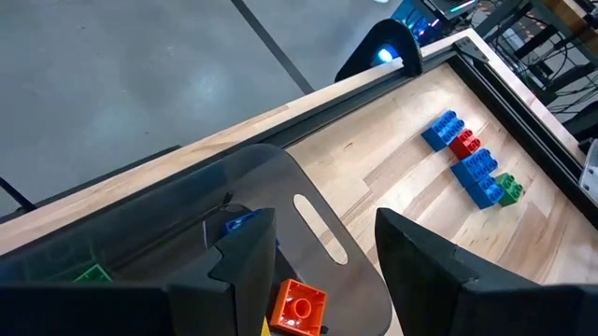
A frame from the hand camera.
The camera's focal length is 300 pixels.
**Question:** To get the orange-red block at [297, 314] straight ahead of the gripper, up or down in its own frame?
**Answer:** down

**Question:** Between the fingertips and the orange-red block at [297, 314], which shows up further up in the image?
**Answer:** the fingertips

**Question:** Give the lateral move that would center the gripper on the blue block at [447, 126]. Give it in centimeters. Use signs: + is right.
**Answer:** 18.1

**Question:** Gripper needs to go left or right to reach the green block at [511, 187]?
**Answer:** right

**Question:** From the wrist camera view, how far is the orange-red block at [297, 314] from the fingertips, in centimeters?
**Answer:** 11.9

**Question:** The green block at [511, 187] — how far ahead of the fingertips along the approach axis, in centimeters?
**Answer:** 26.7

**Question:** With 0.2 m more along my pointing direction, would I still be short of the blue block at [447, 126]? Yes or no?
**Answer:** yes

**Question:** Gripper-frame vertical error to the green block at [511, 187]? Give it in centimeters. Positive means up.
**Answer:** -10.0

